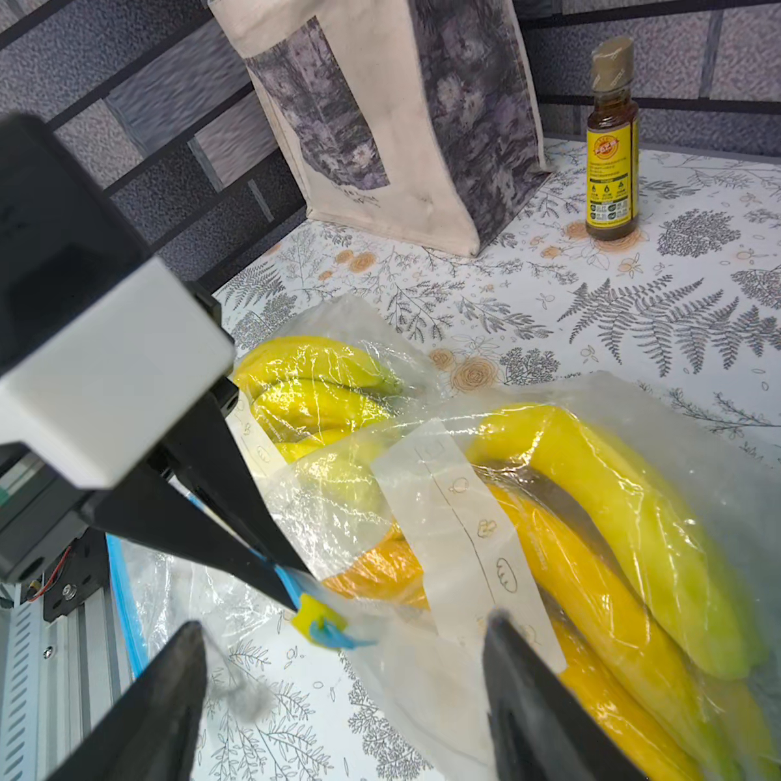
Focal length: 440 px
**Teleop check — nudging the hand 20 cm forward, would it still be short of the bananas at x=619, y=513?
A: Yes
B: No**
B

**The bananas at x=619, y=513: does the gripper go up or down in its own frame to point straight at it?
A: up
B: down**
B

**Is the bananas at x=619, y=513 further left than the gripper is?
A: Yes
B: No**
B

